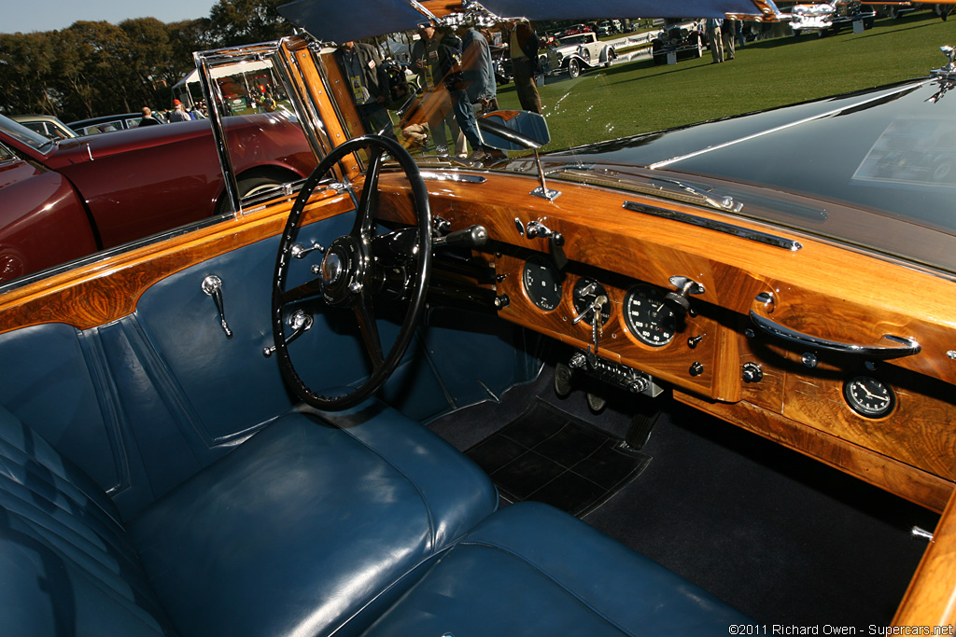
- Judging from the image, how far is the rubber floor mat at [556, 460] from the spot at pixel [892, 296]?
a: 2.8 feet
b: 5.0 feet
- a: 2.8 feet
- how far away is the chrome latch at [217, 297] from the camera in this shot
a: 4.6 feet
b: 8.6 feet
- a: 4.6 feet
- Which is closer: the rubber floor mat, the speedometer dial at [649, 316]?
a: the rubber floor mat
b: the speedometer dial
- b: the speedometer dial
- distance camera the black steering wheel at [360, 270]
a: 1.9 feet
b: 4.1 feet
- b: 4.1 feet
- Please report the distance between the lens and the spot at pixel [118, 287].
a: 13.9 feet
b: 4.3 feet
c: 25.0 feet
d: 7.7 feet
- b: 4.3 feet
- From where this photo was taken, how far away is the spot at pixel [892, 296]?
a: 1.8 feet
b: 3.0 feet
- b: 3.0 feet
